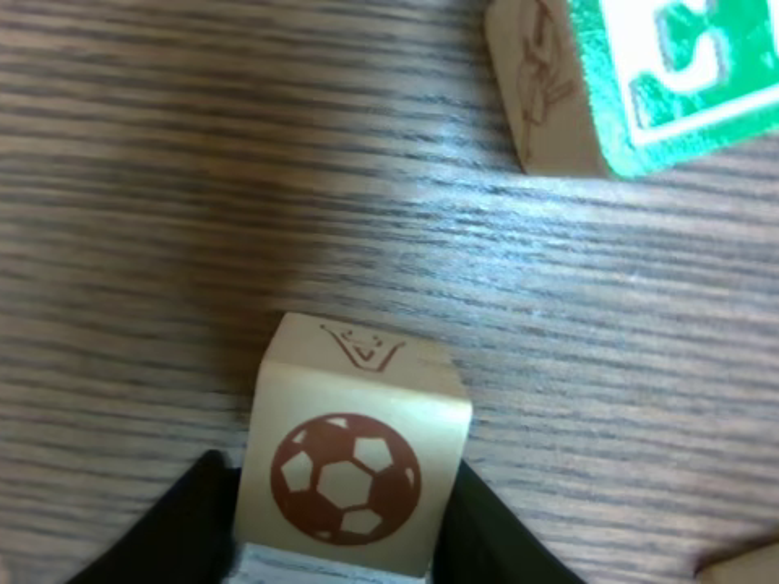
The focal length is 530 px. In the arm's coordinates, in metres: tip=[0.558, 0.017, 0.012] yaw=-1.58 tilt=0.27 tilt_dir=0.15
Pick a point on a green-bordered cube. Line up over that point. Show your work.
Green-bordered cube: at (643, 81)
Spot straight below the gripper: (309, 479)
Offset right in the picture: about 0.039 m
Offset up in the picture: about 0.064 m
Picture right, in the arm's axes = (cos(yaw), sin(yaw)) = (cos(-1.58), sin(-1.58)) = (-0.009, -1.000)
Picture up, in the arm's axes = (-sin(yaw), cos(yaw)) = (1.000, -0.009)
Move = offset right * picture right + offset up * picture up = 0.039 * (-0.009, -1.000) + 0.064 * (1.000, -0.009) = (0.064, -0.040) m
Goal = tip + move = (0.558, 0.017) + (0.064, -0.040) = (0.622, -0.023) m
Length of the move = sqrt(0.064^2 + (-0.040)^2) = 0.075 m
Lined up before the move (within 0.02 m)? 0.075 >= 0.02, so no
